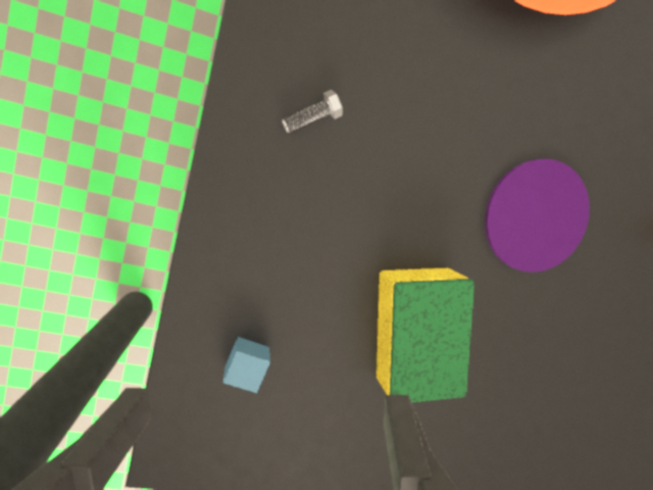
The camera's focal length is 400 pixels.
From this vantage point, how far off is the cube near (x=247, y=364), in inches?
10.8 in.
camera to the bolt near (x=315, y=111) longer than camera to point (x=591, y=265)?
No.
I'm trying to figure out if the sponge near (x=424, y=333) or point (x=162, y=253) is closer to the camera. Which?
The sponge near (x=424, y=333).
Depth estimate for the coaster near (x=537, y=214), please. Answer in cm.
31.6 cm.
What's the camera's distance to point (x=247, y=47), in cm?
26.1 cm.
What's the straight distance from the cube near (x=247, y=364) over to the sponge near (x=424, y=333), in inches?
4.9 in.
